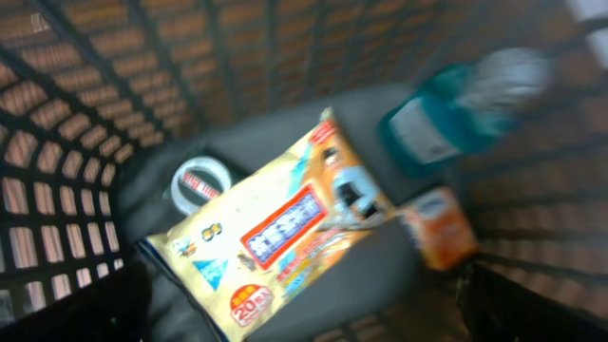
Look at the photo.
- Which one is farther, camera-wise: the tape roll seen at (202, 180) or the blue bottle seen at (456, 108)? Answer in a sentence.
- The tape roll, it's more distant.
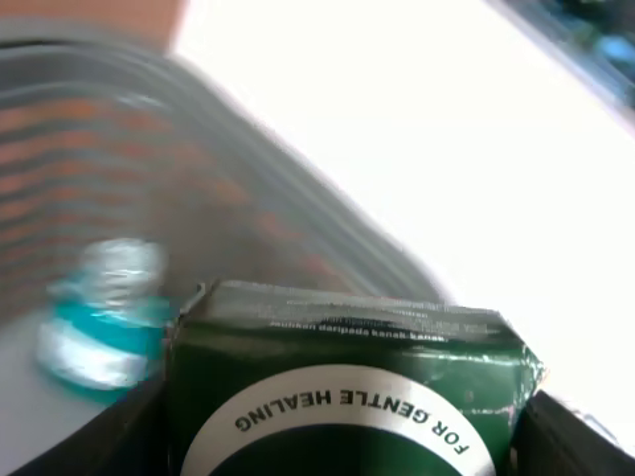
- Which one is farther, camera-wise: the dark green cardboard box seen at (352, 357) or the surface at (265, 150)? Answer in a sentence.
- The surface at (265, 150), it's more distant.
